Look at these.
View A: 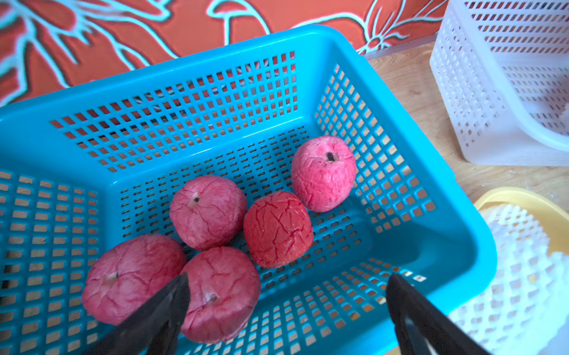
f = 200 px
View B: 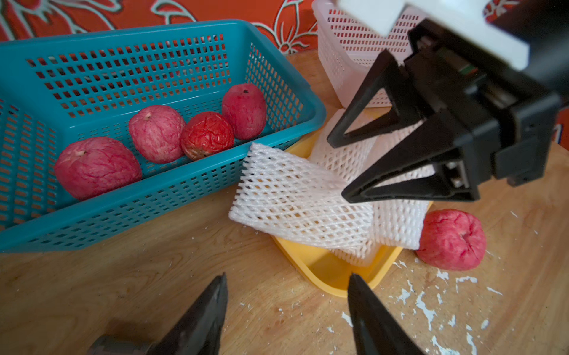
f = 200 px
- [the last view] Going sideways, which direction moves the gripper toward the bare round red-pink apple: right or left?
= left
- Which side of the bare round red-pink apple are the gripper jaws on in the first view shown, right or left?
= right
